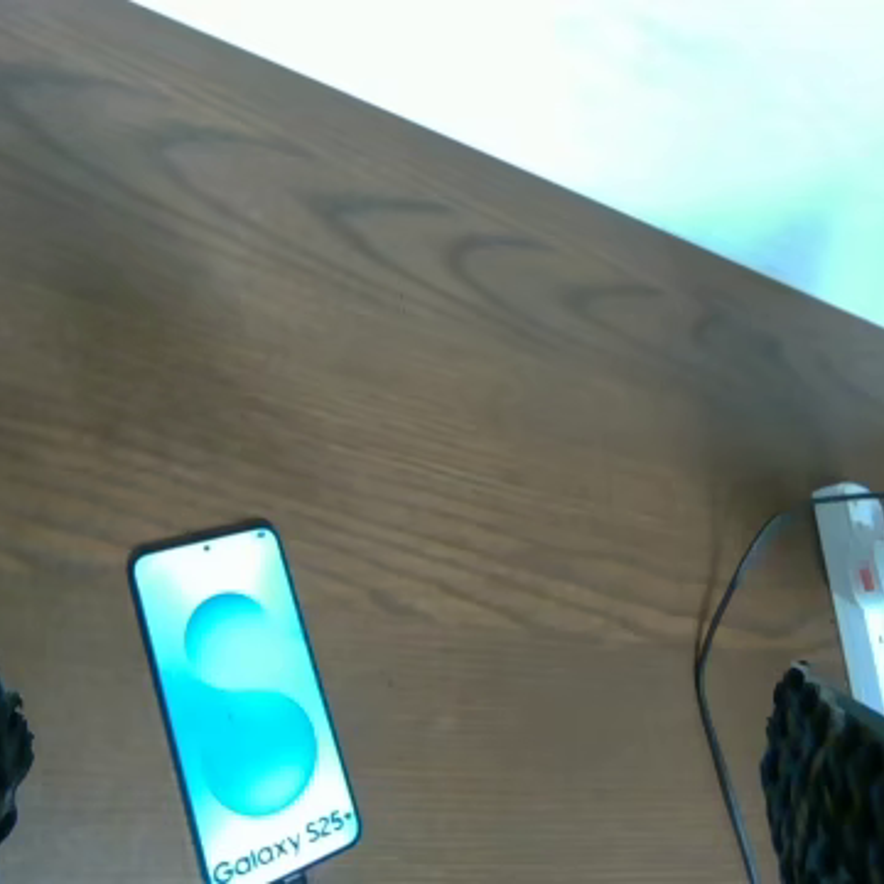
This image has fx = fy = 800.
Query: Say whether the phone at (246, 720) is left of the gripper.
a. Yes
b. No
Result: a
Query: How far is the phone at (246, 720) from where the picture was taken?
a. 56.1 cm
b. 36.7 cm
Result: b
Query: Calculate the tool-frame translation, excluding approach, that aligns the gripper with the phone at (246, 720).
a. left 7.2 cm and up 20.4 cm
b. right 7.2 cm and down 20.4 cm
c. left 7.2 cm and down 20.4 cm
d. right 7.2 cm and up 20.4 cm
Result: c
